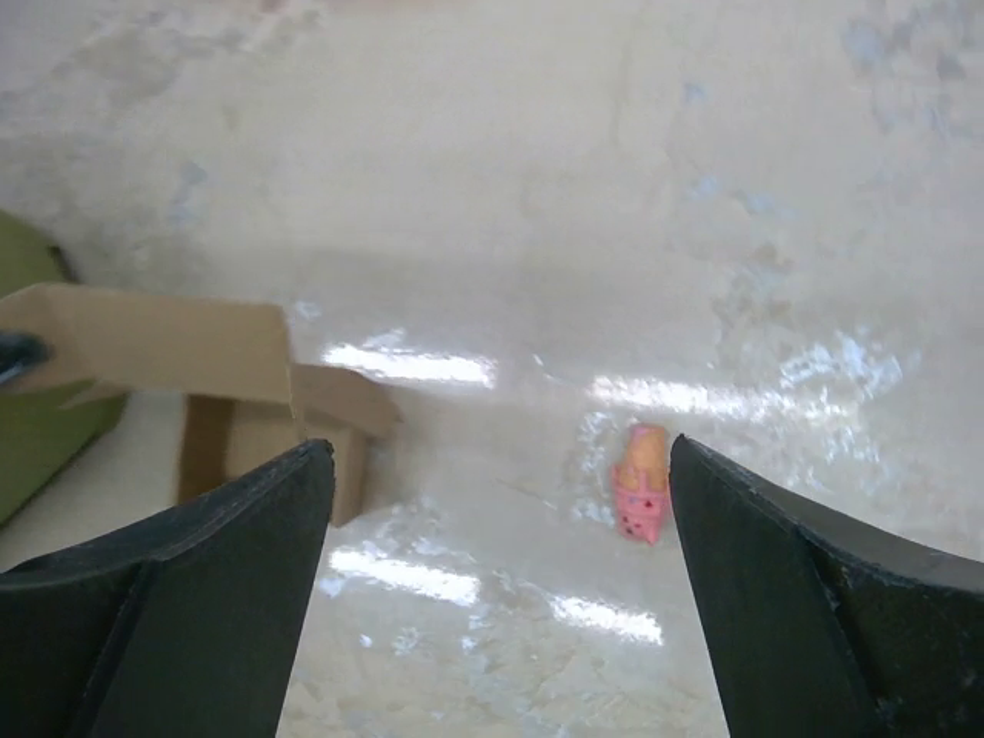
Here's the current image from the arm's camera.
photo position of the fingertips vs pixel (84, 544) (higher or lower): Higher.
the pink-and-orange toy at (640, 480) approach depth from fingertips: 10.2 centimetres.
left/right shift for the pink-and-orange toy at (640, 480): 8.2 centimetres to the right.
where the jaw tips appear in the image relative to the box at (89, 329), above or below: Below.
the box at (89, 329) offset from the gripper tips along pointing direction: 10.4 centimetres.
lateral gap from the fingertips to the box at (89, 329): 18.2 centimetres to the left.
